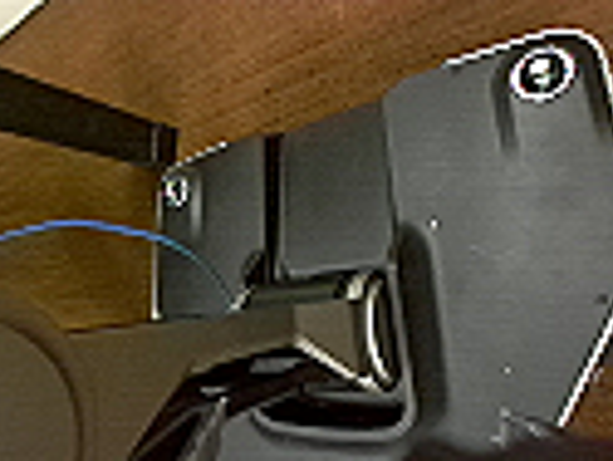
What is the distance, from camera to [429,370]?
456 millimetres

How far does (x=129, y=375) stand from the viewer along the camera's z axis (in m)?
0.221

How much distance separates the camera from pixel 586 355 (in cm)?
39.5

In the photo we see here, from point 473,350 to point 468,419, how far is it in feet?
0.215

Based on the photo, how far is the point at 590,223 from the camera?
1.358 ft

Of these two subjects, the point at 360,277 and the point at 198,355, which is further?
the point at 360,277

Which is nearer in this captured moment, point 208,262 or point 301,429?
point 301,429

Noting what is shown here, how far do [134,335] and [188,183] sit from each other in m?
0.513

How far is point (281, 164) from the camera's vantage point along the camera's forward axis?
2.208 ft

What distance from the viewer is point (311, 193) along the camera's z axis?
63.6 cm

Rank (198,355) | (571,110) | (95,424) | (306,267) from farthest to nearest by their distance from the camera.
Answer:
(306,267) > (571,110) > (198,355) > (95,424)

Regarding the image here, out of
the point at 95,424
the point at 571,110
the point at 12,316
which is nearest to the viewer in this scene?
the point at 12,316

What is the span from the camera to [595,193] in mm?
416

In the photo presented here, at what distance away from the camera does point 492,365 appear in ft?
1.412

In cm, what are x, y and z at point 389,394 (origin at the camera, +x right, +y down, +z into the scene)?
(9.2, 18.2, 49.0)

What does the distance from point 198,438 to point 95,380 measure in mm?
91

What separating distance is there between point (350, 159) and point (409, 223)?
0.156m

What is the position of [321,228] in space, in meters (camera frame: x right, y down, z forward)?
(0.020, -0.003, 0.610)

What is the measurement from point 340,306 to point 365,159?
25.7 centimetres

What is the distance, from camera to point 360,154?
23.76 inches

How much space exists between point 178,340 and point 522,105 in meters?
0.409

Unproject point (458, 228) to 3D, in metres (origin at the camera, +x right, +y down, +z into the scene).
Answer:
(0.161, -0.003, 0.472)

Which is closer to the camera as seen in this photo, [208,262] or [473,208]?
[473,208]
